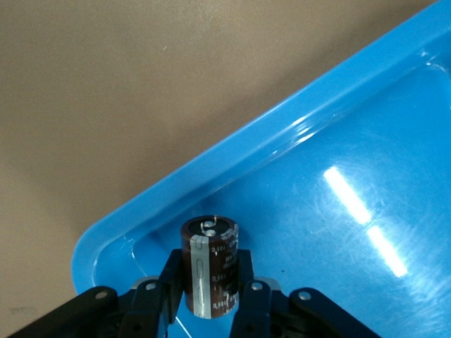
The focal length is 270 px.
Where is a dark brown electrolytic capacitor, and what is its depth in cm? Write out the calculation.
Location: (209, 265)
Edge pixels: (209, 215), (209, 318)
Apparent size = 318 - 215 = 103 px
Real size: about 5.3 cm
Distance = focal length * real size / apparent size = 270 * 5.3 / 103 = 13.9 cm
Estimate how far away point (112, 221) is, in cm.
14.3
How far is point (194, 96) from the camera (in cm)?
16.0
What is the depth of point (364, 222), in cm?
16.2
